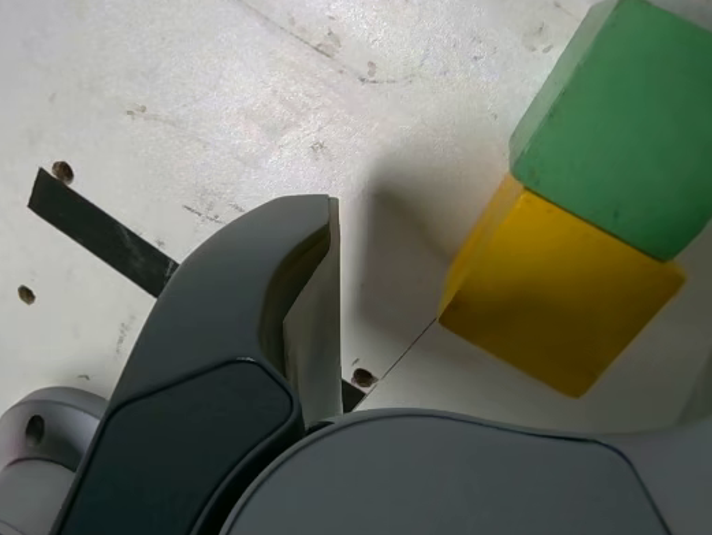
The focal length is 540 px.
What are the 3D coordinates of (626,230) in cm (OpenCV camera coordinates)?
(5.7, -0.8, 11.6)

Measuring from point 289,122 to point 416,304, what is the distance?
7.2 centimetres

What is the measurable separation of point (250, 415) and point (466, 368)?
0.127m

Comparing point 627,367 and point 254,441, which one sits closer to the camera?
point 254,441

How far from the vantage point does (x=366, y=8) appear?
0.147m

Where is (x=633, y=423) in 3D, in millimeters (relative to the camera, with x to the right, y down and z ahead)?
(89, 50, 176)

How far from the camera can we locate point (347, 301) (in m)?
0.185

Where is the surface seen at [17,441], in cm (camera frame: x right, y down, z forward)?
(-15.5, 8.0, 23.2)

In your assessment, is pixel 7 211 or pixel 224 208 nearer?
pixel 224 208

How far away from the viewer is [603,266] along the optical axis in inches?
4.73

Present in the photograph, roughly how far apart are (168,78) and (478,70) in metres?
0.097

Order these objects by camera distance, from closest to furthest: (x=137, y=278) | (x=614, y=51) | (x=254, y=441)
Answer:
1. (x=254, y=441)
2. (x=614, y=51)
3. (x=137, y=278)

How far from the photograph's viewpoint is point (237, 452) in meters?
0.064

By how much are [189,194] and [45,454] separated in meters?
0.141

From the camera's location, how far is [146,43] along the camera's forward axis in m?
0.167

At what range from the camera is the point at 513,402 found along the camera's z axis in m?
0.184

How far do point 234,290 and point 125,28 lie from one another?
12.6 centimetres

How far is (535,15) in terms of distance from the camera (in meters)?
0.138

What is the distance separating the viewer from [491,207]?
15.2 centimetres

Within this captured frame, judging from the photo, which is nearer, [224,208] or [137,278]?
[224,208]

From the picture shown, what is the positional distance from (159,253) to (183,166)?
1.48 inches

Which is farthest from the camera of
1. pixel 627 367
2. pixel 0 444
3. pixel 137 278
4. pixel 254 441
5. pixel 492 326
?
pixel 0 444

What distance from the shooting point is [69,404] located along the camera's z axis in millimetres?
230
